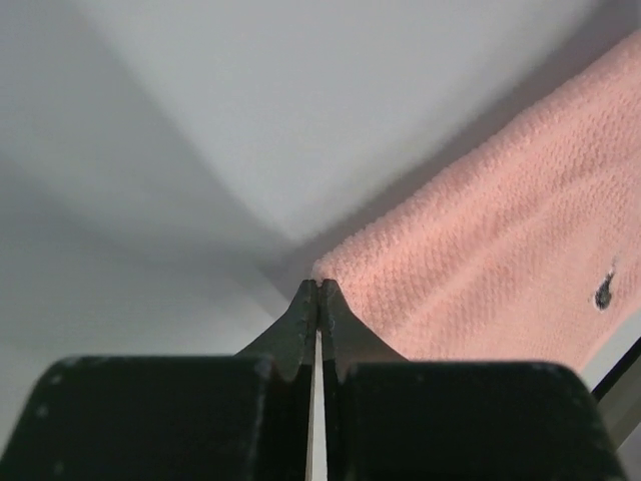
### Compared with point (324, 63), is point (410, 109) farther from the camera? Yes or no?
yes

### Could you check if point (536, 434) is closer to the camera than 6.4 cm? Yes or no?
yes

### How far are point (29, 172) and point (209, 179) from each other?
4.9 cm

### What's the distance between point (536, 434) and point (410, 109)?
14.9 cm

